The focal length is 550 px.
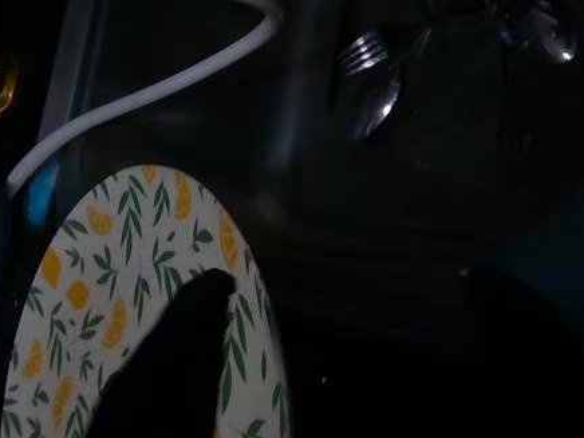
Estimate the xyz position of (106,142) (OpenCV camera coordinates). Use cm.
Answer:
(-12.3, -5.1, 36.1)

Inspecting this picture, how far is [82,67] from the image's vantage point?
0.37 meters

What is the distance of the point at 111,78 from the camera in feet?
1.22

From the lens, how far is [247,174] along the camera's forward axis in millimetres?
430

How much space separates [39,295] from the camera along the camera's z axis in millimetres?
245

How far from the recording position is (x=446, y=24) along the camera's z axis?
383 millimetres

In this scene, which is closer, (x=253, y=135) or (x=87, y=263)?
(x=87, y=263)

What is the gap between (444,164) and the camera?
0.37 m

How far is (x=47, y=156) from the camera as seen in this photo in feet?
1.15

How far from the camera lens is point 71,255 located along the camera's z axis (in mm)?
227

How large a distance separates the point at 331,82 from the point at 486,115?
13.4 cm

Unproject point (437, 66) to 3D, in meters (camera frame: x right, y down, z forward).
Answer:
(0.105, -0.111, 0.385)

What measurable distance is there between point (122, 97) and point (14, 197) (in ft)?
0.32

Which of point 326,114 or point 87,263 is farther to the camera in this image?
point 326,114

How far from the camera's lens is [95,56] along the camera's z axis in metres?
0.37

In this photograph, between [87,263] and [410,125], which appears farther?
[410,125]

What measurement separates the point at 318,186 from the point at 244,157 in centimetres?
6.3

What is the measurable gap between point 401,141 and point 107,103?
0.679ft

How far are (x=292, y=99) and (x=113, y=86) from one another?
0.471 ft

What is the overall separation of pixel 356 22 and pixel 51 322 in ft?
1.07

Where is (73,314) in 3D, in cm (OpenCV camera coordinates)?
(-9.0, 3.9, 22.6)
